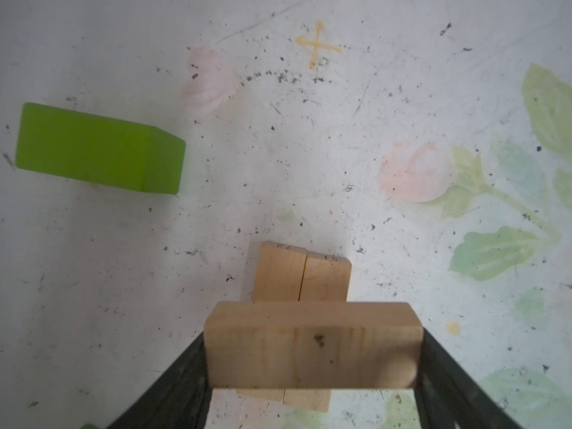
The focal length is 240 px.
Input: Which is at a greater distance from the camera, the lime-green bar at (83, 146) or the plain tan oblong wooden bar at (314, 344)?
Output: The farther one is the lime-green bar.
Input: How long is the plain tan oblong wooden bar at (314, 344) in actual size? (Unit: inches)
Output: Estimated 2.9 inches.
